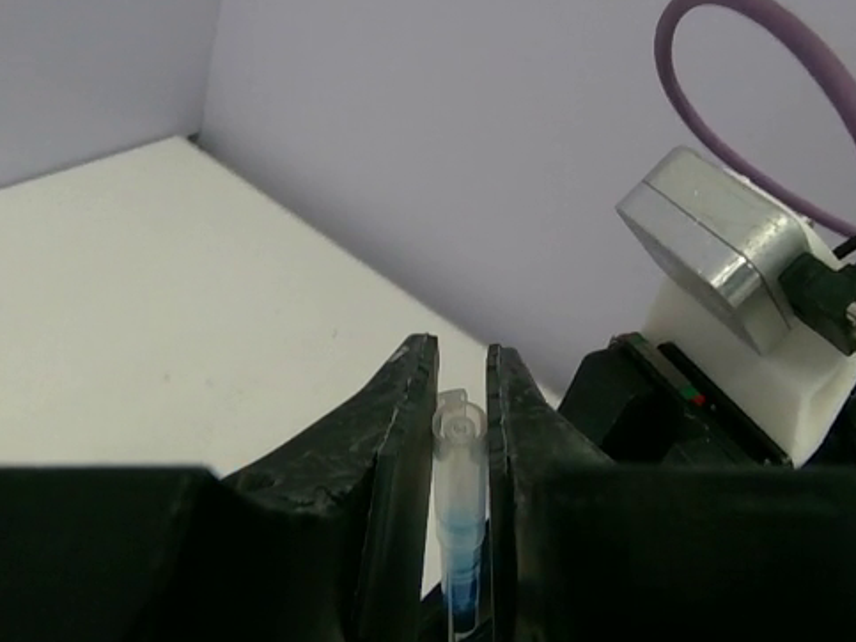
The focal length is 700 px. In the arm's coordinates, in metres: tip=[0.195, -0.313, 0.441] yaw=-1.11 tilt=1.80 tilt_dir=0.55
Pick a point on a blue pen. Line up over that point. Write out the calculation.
Blue pen: at (459, 532)
Where the gripper would land: below the picture
Error right in the picture ~ 0.012 m
Error up in the picture ~ -0.021 m, after correcting for the viewing angle (in raw pixels, the point is above the landing spot)
Picture right, in the arm's axes = (cos(yaw), sin(yaw)) = (cos(-1.11), sin(-1.11)) = (0.445, -0.896)
Picture up, in the arm's axes = (-sin(yaw), cos(yaw)) = (0.896, 0.445)
Move = error right * picture right + error up * picture up = 0.012 * (0.445, -0.896) + (-0.021) * (0.896, 0.445) = (-0.013, -0.020) m
New position = tip + move = (0.195, -0.313) + (-0.013, -0.020) = (0.182, -0.333) m
Length of the move = sqrt((-0.013)**2 + (-0.020)**2) = 0.024 m
Lined up already (within 0.02 m)? 0.024 >= 0.02, so no
